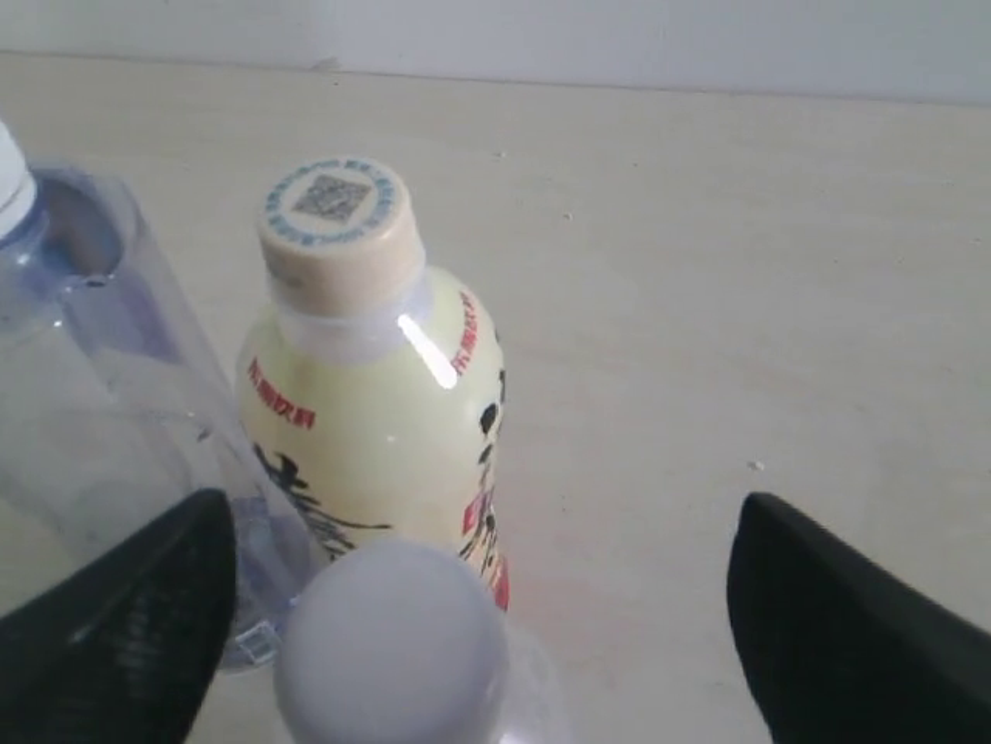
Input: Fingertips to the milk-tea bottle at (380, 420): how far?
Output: approx. 0.048 meters
